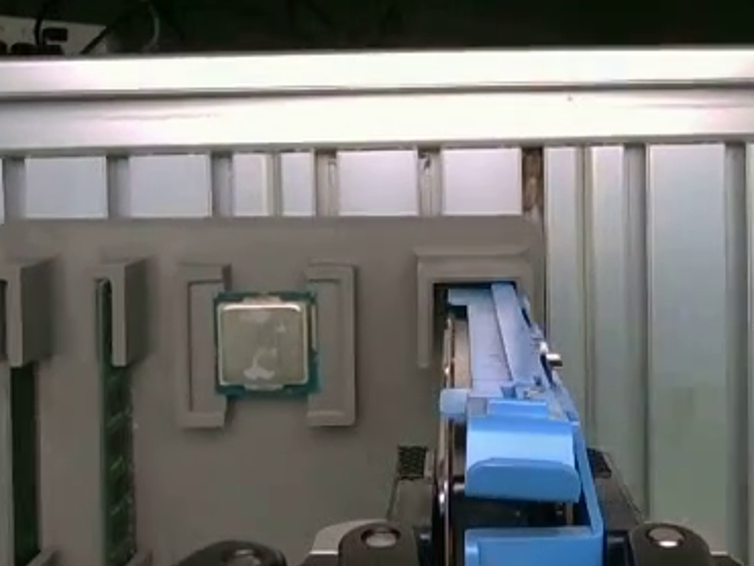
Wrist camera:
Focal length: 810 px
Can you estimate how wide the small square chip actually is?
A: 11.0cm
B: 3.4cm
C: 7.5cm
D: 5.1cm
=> B: 3.4cm
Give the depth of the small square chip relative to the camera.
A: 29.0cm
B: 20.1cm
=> A: 29.0cm
